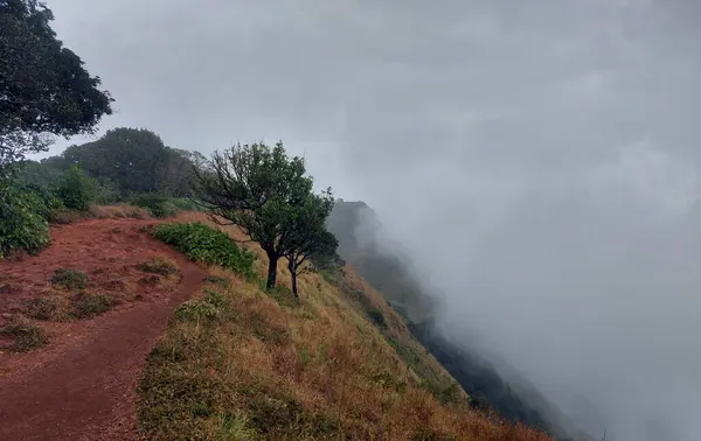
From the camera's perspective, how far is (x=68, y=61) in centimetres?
1972

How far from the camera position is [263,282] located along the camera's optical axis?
1778cm

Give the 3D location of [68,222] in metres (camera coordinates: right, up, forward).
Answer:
(-13.65, -0.08, 18.12)

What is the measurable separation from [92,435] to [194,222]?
1701 cm

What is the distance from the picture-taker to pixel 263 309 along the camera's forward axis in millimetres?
12188

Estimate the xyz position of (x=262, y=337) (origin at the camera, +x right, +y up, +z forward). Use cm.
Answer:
(-237, -315, 1005)

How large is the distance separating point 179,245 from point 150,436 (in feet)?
45.9

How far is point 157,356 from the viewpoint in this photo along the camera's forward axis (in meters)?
7.31

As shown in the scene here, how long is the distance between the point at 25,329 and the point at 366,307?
38.8m

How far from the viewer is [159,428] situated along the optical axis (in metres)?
5.14

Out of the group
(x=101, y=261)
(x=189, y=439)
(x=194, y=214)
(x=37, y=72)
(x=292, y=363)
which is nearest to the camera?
(x=189, y=439)

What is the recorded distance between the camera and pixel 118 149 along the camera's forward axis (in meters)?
39.3

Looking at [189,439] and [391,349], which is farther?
[391,349]

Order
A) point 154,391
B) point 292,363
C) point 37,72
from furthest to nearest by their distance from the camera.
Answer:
point 37,72 > point 292,363 > point 154,391

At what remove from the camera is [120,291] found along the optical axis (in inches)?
436

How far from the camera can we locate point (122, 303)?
1034cm

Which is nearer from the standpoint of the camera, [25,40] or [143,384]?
[143,384]

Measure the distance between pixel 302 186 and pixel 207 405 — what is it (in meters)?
12.1

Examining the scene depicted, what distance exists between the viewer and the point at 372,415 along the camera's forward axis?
25.2 ft

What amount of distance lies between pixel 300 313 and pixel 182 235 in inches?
288

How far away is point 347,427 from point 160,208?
2423 cm

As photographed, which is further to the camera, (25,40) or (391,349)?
(391,349)

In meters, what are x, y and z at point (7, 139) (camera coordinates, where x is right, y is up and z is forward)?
(-13.20, 3.13, 14.42)
